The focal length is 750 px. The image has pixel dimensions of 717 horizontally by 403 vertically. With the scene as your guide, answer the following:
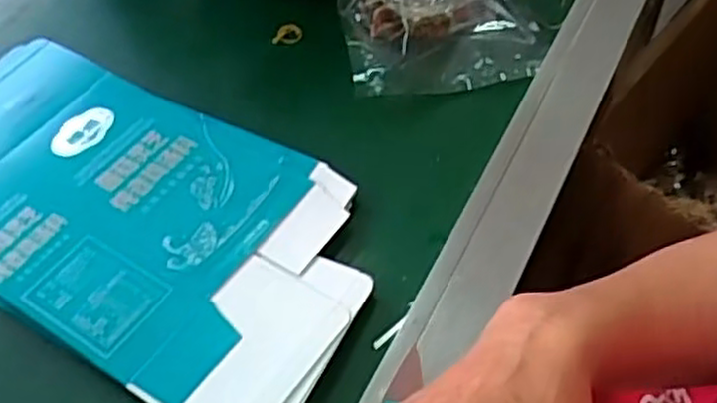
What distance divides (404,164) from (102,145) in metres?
0.243

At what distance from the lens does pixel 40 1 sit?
717 mm

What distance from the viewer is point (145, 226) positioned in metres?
0.569

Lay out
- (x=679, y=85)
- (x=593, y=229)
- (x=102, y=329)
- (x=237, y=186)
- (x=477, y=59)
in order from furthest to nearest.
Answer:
(x=679, y=85) > (x=593, y=229) > (x=477, y=59) > (x=237, y=186) > (x=102, y=329)

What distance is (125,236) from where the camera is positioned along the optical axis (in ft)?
1.843

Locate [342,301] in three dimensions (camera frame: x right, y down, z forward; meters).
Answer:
(-0.011, 0.070, 0.528)

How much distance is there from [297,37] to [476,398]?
0.500 m

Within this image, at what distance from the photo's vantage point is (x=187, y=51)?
0.750 meters

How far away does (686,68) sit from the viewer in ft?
3.328

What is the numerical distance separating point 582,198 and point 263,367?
0.396m

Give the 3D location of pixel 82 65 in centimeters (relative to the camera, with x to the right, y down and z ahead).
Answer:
(-23.5, -11.6, 66.2)

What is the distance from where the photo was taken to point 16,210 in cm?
57.9

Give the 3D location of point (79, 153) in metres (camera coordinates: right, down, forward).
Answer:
(-0.220, -0.037, 0.615)

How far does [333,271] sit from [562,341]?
0.884ft

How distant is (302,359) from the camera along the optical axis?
1.645 feet

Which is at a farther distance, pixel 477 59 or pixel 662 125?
pixel 662 125

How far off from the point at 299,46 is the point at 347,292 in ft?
0.912

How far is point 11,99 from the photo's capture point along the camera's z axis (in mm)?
655

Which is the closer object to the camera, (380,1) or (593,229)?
(380,1)

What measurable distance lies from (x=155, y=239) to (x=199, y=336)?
0.295 feet

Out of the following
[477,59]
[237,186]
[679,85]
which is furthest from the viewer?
[679,85]

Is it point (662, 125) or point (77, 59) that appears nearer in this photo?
point (77, 59)

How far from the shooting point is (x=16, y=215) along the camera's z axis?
1.889 feet
